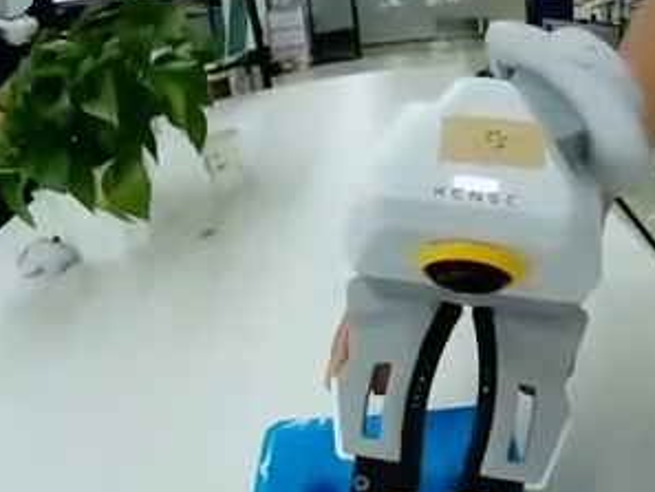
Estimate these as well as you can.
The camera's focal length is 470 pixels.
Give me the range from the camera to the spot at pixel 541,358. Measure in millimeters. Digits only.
142
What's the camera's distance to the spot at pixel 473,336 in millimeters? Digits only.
327
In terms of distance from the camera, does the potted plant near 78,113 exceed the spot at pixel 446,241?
yep
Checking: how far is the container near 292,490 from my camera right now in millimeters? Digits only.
218
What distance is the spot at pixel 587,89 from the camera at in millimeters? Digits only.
102
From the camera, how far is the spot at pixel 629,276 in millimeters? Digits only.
346
